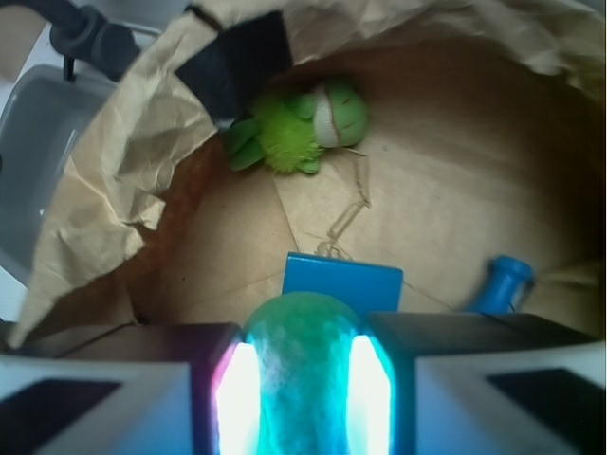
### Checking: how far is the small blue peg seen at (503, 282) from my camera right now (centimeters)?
15.3cm

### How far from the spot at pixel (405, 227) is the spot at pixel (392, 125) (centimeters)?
5.8cm

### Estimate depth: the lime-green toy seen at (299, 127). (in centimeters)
15.9cm

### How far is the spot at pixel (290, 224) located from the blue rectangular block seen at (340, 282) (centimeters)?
4.7cm

